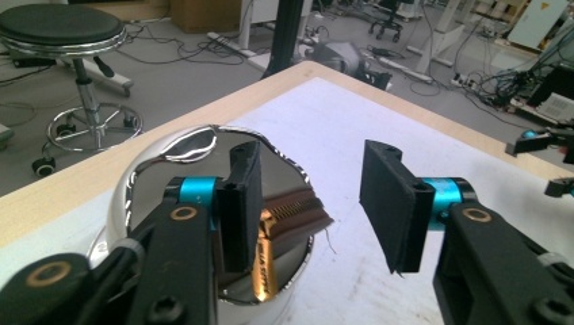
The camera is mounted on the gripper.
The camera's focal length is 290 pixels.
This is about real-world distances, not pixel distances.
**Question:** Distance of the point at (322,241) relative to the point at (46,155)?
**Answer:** About 1202 millimetres.

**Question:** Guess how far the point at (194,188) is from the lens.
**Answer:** About 83 millimetres.

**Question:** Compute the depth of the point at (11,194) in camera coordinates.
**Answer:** About 282 millimetres.

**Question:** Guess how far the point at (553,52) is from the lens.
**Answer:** About 2232 millimetres.

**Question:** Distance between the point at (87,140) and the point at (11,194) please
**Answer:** About 1024 millimetres.

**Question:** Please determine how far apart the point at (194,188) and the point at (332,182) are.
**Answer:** About 287 millimetres.

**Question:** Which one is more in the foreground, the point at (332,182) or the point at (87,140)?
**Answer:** The point at (332,182).

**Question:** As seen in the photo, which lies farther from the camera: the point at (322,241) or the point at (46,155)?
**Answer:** The point at (46,155).

